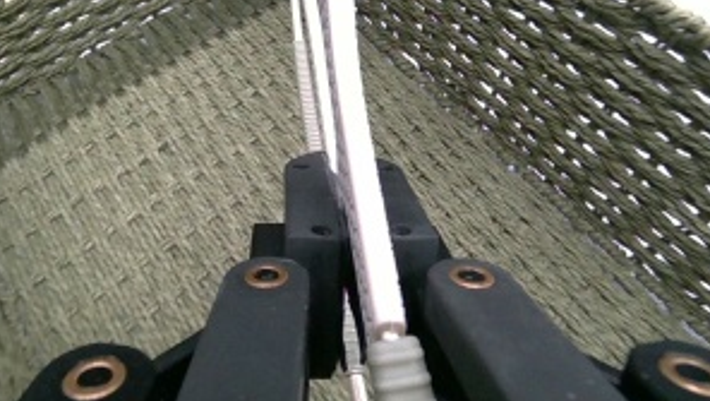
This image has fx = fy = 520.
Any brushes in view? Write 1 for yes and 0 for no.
0
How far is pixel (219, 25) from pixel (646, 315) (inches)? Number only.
11.0
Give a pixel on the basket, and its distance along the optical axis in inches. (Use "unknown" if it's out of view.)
(97, 212), 10.2 inches
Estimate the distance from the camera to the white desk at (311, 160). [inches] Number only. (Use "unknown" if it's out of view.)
unknown
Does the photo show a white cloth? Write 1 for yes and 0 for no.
0
